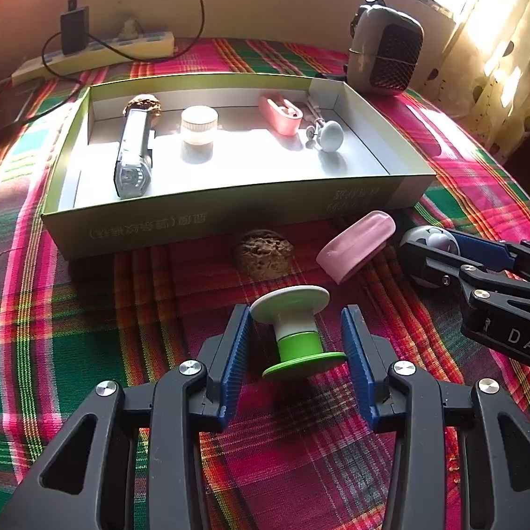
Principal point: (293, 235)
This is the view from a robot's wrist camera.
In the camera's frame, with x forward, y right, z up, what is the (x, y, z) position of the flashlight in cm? (14.0, -9.1, 5.0)
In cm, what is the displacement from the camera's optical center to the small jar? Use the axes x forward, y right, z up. (18.3, -6.8, 8.1)
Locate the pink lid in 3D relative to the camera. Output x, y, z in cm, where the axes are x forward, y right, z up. (14.4, 3.1, -0.3)
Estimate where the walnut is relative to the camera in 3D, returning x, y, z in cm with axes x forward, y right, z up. (12.7, -1.4, -0.6)
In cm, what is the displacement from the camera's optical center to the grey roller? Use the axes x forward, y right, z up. (21.4, 2.5, 8.1)
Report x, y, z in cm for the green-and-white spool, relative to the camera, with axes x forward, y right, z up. (10.6, 0.0, -3.5)
